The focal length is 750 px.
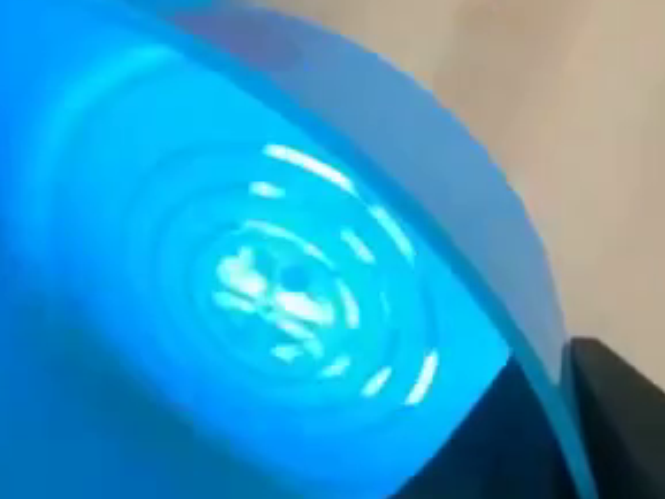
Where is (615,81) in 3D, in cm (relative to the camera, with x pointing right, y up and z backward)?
(13.5, 8.1, -34.3)

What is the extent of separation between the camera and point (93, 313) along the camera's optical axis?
15.5cm

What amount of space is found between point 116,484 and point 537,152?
244 millimetres

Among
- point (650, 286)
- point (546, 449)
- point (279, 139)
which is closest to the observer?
point (546, 449)

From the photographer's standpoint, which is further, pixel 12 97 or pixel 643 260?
pixel 643 260

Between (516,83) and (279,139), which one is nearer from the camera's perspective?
(279,139)

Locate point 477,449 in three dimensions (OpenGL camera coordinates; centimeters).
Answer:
(1.4, -1.9, -6.9)

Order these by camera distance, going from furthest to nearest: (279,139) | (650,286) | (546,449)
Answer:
(650,286), (279,139), (546,449)

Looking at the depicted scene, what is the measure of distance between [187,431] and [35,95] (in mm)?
68

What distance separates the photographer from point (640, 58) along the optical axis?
34.5 centimetres

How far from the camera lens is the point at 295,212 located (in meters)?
0.133

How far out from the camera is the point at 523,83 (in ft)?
1.147

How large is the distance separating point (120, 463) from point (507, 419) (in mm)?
101

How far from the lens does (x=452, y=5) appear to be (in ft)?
1.215

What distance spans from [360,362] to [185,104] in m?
0.053

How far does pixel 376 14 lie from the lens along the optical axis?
37.4 cm

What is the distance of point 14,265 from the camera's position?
153 millimetres

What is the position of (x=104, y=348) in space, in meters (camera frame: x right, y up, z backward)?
(-0.043, -0.019, -0.157)

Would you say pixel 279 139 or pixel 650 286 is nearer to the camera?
pixel 279 139

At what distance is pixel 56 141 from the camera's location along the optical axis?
0.465ft

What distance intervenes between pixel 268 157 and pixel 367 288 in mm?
28

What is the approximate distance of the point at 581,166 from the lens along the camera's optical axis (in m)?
0.331
